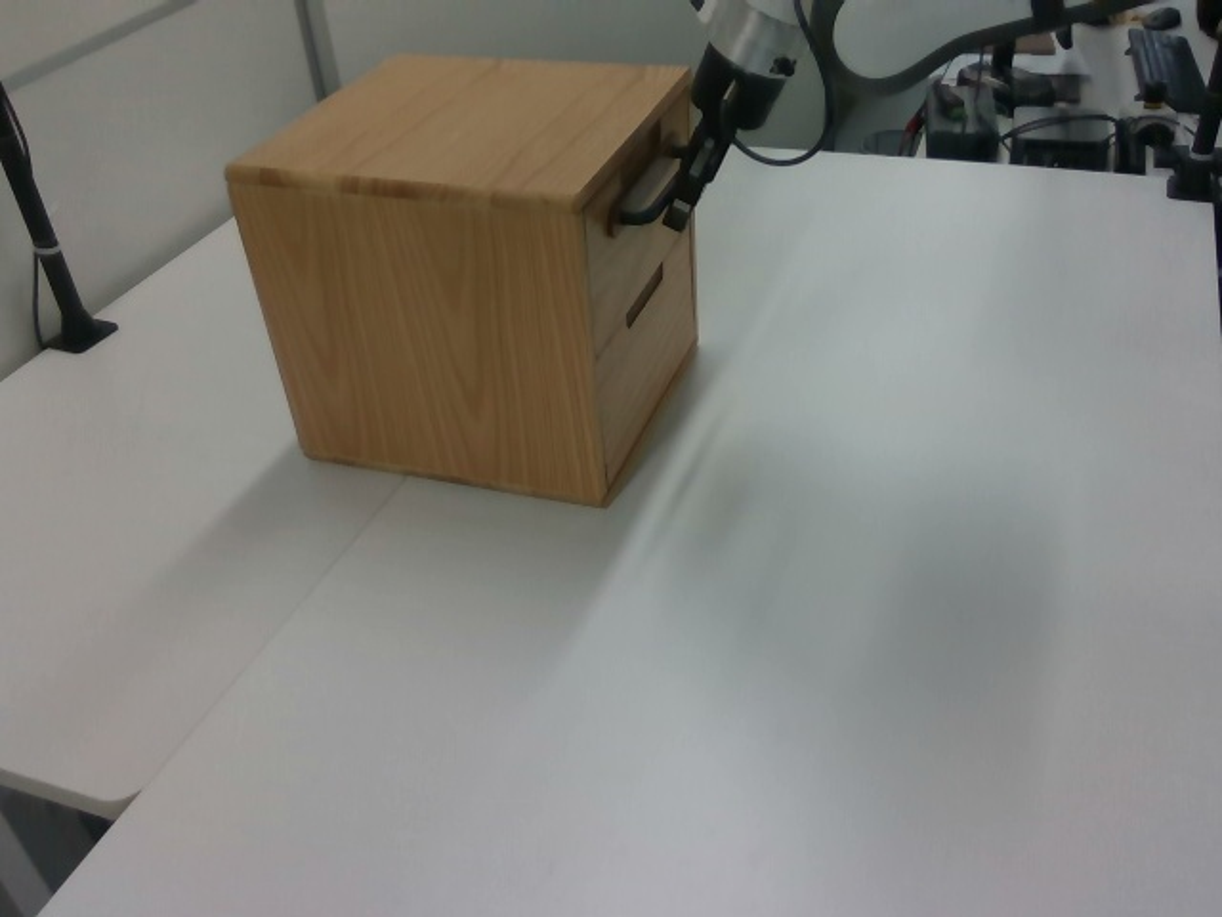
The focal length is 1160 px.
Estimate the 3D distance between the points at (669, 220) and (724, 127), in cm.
13.0
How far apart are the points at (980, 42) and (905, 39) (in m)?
0.053
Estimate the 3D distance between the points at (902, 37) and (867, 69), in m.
0.033
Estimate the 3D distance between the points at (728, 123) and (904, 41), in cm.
20.9
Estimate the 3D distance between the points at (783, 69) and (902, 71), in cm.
14.2
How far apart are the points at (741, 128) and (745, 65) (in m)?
0.063
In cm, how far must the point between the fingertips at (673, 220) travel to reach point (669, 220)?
0.8
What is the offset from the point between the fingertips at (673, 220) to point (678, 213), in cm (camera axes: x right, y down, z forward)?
0.4, -0.3, -2.2
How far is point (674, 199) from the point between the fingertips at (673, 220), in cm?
3.3
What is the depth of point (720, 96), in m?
0.997
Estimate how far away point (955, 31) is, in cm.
82.6
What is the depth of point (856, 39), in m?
0.837
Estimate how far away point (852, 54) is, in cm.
84.5
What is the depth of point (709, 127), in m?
1.016
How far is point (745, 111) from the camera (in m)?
1.003
